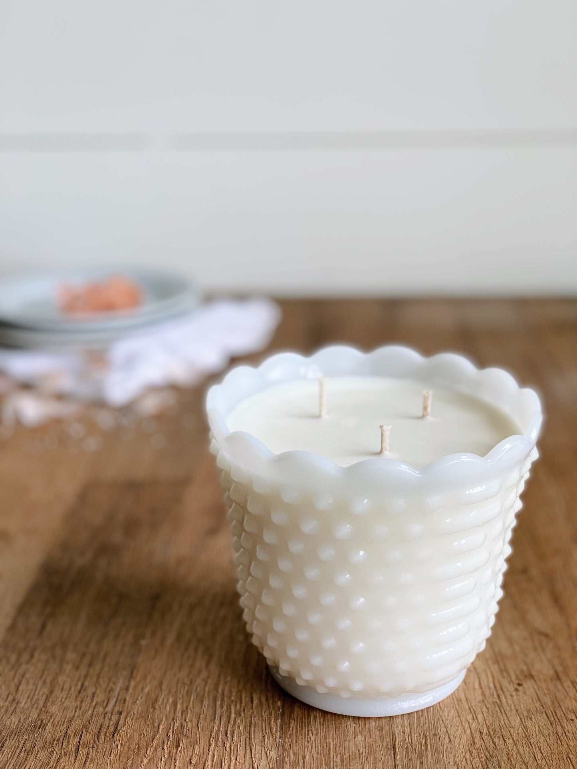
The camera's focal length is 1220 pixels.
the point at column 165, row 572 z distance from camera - 51.3 cm
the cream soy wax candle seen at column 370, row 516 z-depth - 38.0 cm
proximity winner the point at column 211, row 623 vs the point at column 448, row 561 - the point at column 448, row 561
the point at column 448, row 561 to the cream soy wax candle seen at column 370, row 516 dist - 3.2 cm
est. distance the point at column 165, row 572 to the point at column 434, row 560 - 16.0 cm
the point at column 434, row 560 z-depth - 38.9 cm
